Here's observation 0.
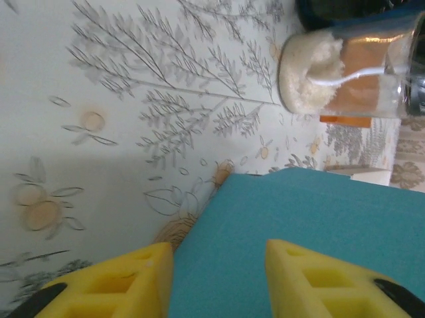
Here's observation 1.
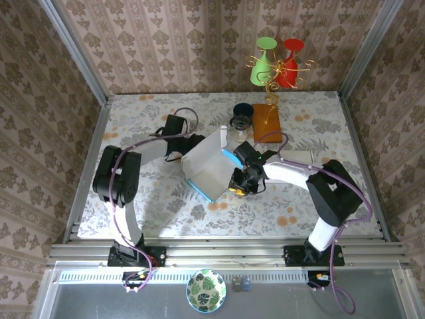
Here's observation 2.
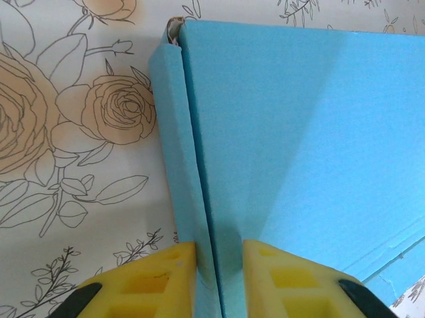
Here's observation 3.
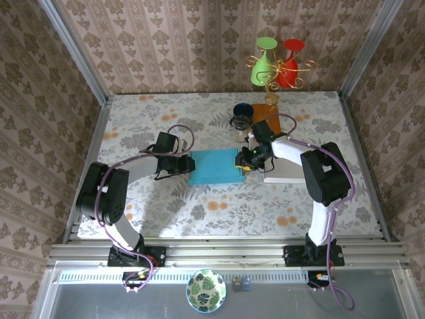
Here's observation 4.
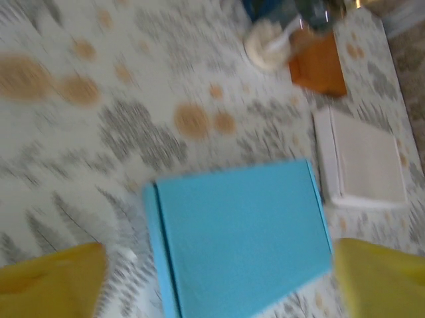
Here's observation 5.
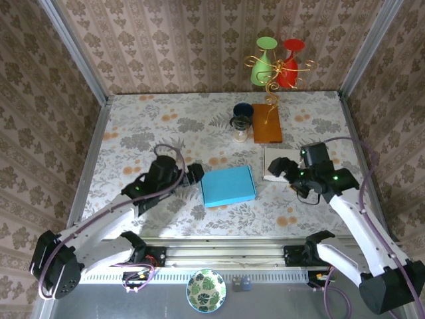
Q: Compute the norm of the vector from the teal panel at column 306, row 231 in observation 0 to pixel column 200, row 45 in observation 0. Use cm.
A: ~11.2 cm
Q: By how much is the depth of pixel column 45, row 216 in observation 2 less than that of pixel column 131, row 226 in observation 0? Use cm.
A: 4.3 cm
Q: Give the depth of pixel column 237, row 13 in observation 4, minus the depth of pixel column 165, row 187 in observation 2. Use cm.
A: 24.8 cm
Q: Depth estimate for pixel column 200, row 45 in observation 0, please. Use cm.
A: ~14.3 cm
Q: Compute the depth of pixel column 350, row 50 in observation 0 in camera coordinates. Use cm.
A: ~16.5 cm
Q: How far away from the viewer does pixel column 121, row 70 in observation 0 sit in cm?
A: ~11.5 cm
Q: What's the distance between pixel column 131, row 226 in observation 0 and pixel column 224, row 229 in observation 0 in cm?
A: ~4.9 cm
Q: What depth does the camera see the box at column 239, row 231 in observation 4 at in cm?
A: ~23.1 cm
